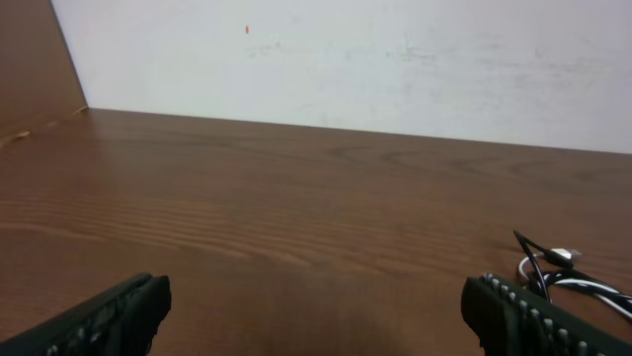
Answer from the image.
The camera is separated from the surface at column 326, row 24 by 53cm.
A string stretched from the surface at column 387, row 29 to the surface at column 55, row 24 would measure 59cm.
Along the camera's viewing axis, the surface at column 55, row 24 is 58cm out.
The surface at column 525, row 302 sits 7cm from the camera.
The camera is separated from the surface at column 19, row 266 by 30cm.
The z-distance from the camera to the surface at column 526, row 219 is 40cm.
